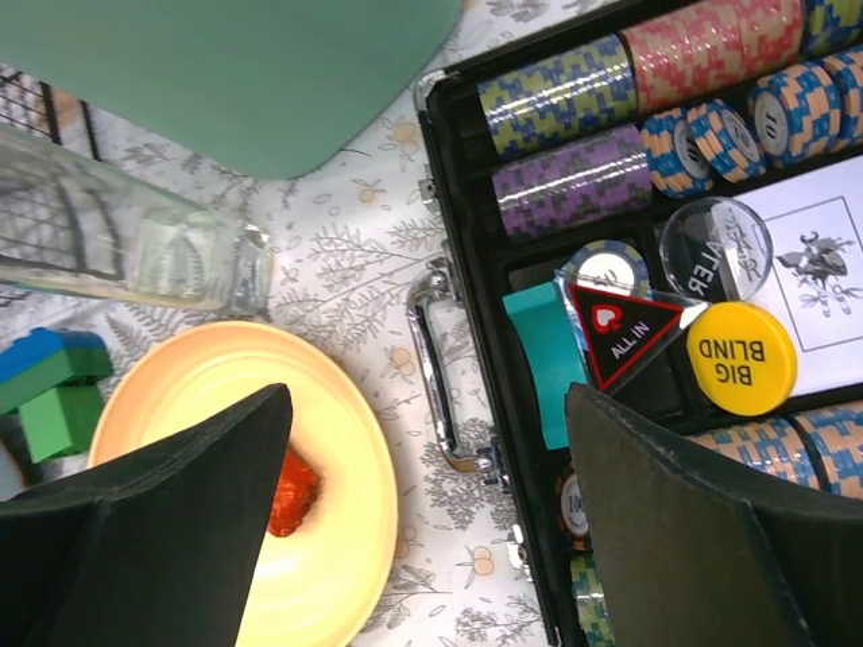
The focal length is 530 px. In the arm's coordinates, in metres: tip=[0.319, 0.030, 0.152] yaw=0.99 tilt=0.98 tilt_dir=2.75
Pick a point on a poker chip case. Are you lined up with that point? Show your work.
Poker chip case: at (495, 256)
Spot straight below the gripper: (489, 387)
Offset right in the image ≈ 0.001 m
Offset up in the image ≈ 0.064 m
Image right, in the arm's axes = (cos(yaw), sin(yaw)) = (cos(0.99), sin(0.99)) = (0.549, 0.836)
Image up, in the arm's axes = (-sin(yaw), cos(yaw)) = (-0.836, 0.549)
Move = offset right × image right + offset up × image up = 0.001 × (0.549, 0.836) + 0.064 × (-0.836, 0.549) = (-0.053, 0.036) m
New position = tip + move = (0.319, 0.030) + (-0.053, 0.036) = (0.266, 0.066) m
Length of the move = √((-0.053)² + 0.036²) = 0.064 m
Lined up (within 0.02 m)? 0.064 ≥ 0.02, so no
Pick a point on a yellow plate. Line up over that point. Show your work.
Yellow plate: at (318, 580)
Spot straight below the gripper: (489, 387)
Offset right in the image ≈ -0.103 m
Offset up in the image ≈ -0.112 m
Image right, in the arm's axes = (cos(yaw), sin(yaw)) = (cos(0.99), sin(0.99)) = (0.549, 0.836)
Image up, in the arm's axes = (-sin(yaw), cos(yaw)) = (-0.836, 0.549)
Move = offset right × image right + offset up × image up = -0.103 × (0.549, 0.836) + (-0.112) × (-0.836, 0.549) = (0.037, -0.148) m
New position = tip + move = (0.319, 0.030) + (0.037, -0.148) = (0.356, -0.118) m
Length of the move = √(0.037² + (-0.148)²) = 0.153 m
Already lined up (within 0.02 m)? 0.153 ≥ 0.02, so no
